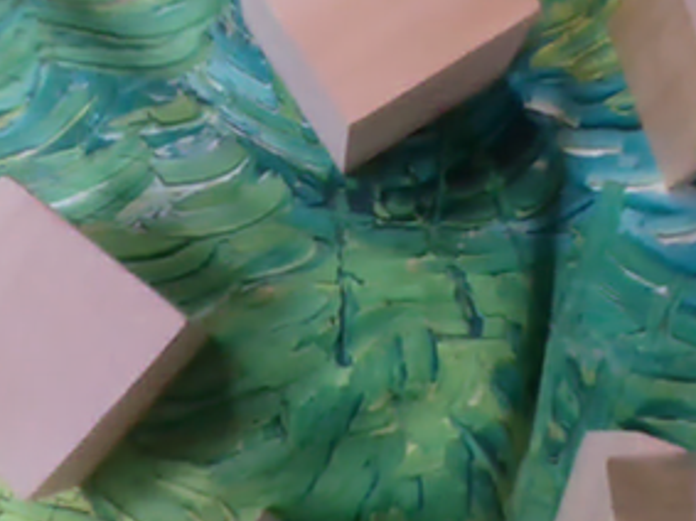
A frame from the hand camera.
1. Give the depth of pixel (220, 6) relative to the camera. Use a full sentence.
The estimated depth of pixel (220, 6) from the camera is 0.346 m.
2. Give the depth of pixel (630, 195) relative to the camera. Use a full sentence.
The estimated depth of pixel (630, 195) from the camera is 0.340 m.
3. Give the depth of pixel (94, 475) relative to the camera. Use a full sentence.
The estimated depth of pixel (94, 475) from the camera is 0.322 m.
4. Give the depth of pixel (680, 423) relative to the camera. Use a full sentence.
The estimated depth of pixel (680, 423) from the camera is 0.331 m.
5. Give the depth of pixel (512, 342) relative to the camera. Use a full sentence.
The estimated depth of pixel (512, 342) from the camera is 0.326 m.
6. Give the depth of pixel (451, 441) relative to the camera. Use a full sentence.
The estimated depth of pixel (451, 441) from the camera is 0.321 m.
